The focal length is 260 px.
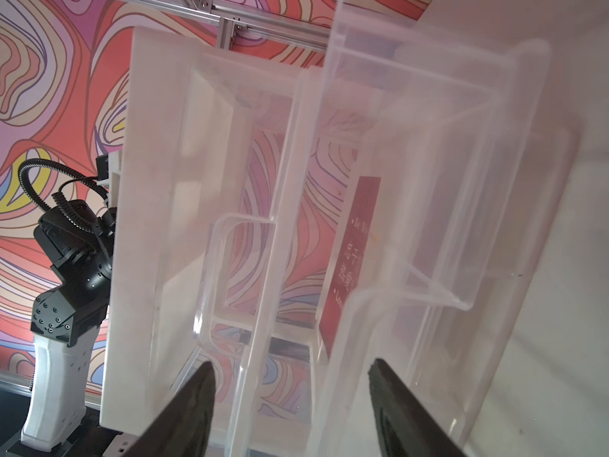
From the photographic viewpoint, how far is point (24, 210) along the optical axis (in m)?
0.64

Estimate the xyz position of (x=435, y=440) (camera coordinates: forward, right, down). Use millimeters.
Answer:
(62, 31, 47)

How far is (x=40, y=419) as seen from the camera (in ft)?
1.19

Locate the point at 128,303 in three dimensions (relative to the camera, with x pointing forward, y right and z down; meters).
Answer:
(0.148, -0.105, 0.042)

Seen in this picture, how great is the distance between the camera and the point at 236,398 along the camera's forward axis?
142 millimetres

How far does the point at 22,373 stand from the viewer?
719mm

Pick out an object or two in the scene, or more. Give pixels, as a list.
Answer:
- pulled-out drawer (496, 198)

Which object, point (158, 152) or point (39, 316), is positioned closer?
point (158, 152)

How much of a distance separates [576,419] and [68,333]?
49.0 centimetres

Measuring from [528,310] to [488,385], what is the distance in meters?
0.05

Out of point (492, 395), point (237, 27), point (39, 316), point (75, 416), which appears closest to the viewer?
point (492, 395)

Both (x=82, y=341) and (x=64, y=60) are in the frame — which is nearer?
(x=82, y=341)

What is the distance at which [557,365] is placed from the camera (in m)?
0.12

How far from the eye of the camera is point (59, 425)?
37.3 centimetres

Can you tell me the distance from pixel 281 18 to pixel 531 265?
2.136 ft

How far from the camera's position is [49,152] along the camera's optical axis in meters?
0.62

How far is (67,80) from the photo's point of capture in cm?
60.3

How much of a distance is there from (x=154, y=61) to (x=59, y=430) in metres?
0.53
